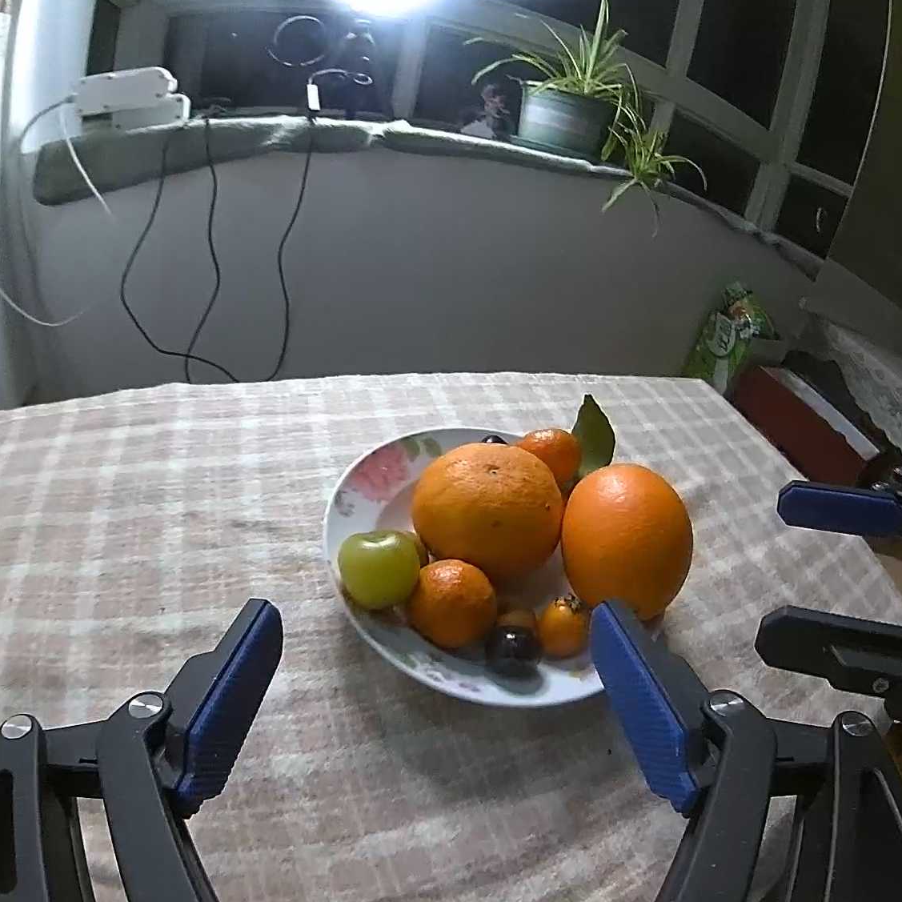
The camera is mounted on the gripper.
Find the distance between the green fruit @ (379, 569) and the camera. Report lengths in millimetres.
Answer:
190mm from the camera.
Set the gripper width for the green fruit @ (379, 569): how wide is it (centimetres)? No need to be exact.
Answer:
3cm
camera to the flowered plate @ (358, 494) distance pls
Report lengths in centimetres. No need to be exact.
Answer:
Approximately 25cm.
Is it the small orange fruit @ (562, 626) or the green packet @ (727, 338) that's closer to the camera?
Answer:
Looks like the small orange fruit.
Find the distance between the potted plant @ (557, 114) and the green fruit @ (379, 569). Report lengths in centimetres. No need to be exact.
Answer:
71cm or so.
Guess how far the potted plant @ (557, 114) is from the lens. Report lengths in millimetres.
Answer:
The camera is 567mm from the potted plant @ (557, 114).
